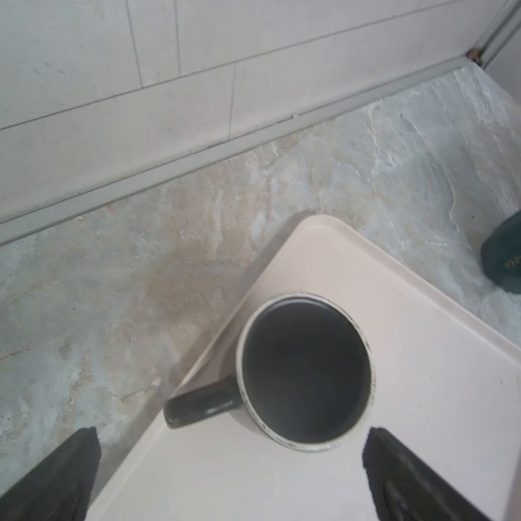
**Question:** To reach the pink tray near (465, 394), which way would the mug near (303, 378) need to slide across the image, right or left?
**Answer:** right

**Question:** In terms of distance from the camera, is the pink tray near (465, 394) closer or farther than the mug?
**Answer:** farther

